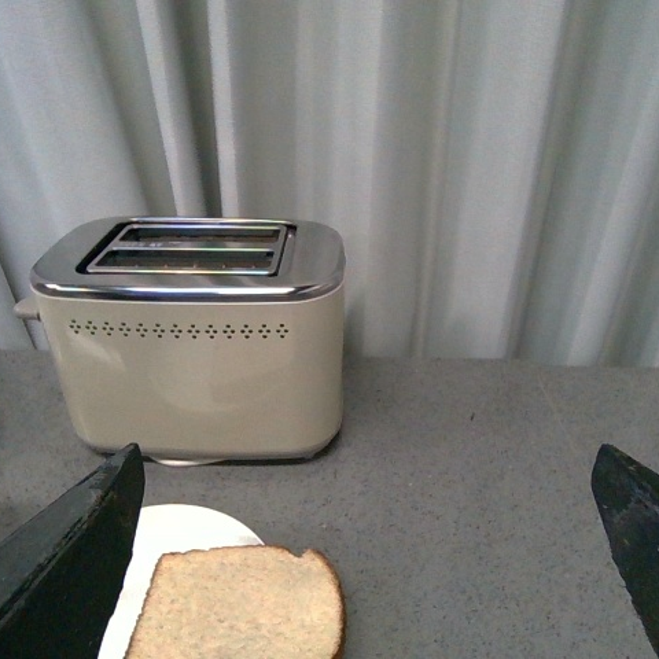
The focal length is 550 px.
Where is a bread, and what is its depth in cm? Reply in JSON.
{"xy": [231, 603], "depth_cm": 35.5}
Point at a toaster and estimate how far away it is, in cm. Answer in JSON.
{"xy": [194, 330], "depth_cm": 41.6}
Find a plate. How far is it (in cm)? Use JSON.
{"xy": [176, 527], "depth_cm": 42.7}
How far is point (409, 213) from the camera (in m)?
0.60
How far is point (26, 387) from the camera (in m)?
0.60
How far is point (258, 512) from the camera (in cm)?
45.2
